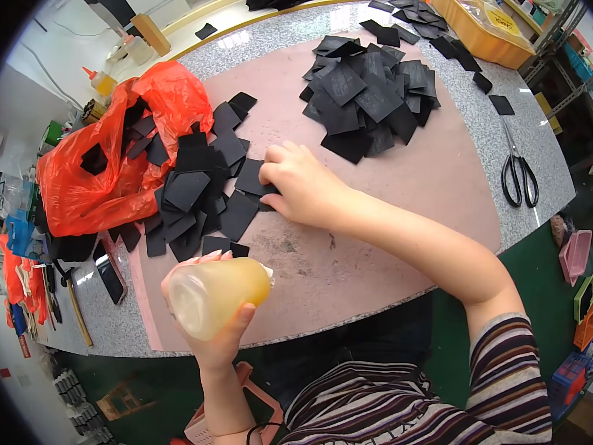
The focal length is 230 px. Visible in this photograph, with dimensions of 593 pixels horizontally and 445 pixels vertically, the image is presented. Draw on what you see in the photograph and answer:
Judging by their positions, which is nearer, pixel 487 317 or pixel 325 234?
pixel 487 317

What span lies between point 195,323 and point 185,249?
0.692 ft

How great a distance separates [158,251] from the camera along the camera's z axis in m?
0.352

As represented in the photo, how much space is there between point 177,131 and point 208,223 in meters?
0.170

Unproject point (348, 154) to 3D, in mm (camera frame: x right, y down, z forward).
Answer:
(77, -103, 326)

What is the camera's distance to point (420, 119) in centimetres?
31.1

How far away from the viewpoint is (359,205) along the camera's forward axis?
0.788ft

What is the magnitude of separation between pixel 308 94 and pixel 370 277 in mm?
313

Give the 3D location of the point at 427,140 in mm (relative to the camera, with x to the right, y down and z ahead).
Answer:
(213, -138, 313)

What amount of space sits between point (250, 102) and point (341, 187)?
24.7 cm

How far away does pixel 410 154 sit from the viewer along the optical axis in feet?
1.033

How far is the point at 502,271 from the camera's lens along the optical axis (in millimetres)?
186

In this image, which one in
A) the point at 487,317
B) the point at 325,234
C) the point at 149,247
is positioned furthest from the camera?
the point at 149,247

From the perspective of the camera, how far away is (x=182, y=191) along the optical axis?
1.057ft

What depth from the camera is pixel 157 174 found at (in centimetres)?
33.8

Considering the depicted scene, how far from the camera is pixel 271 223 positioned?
0.334 metres

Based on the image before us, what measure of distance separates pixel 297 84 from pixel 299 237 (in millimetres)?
274

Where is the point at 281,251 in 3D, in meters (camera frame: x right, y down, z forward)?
(-0.022, 0.042, 0.328)

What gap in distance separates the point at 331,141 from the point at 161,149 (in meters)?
0.302

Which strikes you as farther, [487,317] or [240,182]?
[240,182]

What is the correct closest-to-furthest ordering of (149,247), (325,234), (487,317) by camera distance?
1. (487,317)
2. (325,234)
3. (149,247)

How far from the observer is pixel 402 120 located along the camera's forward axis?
0.984 ft

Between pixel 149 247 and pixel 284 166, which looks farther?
pixel 149 247
